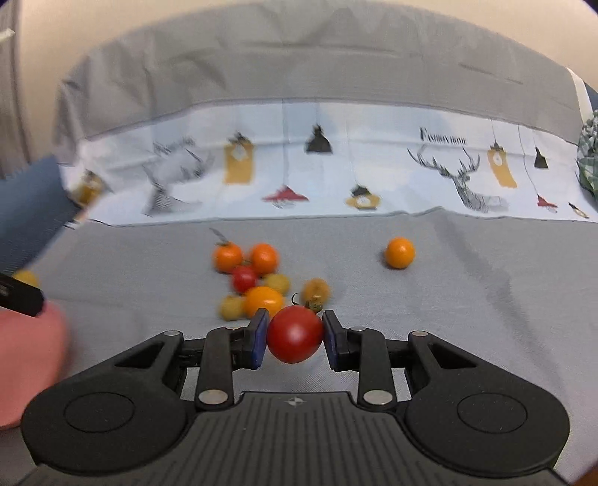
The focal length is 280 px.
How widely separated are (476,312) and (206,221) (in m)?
0.413

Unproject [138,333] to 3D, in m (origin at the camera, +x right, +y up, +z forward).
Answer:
(-0.168, -0.087, 0.253)

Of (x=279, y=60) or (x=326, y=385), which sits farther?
(x=279, y=60)

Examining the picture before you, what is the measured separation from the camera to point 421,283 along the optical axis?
0.303m

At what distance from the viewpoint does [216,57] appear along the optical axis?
18.46 inches

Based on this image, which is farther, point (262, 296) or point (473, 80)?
point (473, 80)

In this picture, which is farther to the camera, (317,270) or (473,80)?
(473,80)

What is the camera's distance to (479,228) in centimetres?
38.6

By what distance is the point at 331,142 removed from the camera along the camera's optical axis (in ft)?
1.871

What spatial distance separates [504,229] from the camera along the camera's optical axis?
1.265ft

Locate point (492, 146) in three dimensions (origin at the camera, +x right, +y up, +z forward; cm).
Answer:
(48.5, 26.0, 53.7)

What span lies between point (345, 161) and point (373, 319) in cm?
39.2

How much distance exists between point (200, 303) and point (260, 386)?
0.128m

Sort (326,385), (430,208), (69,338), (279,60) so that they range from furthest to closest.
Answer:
(279,60)
(430,208)
(69,338)
(326,385)

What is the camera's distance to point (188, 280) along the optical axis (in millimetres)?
327

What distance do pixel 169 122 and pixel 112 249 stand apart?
307 mm

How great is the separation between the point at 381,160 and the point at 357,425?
0.586 meters

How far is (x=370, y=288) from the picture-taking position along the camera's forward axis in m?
0.300

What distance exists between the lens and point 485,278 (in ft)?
0.964

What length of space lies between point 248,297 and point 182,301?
3.37 inches

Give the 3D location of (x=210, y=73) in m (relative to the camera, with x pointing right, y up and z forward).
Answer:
(-0.182, 0.372, 0.481)

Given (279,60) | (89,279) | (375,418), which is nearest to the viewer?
(375,418)

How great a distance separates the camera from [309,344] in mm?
125
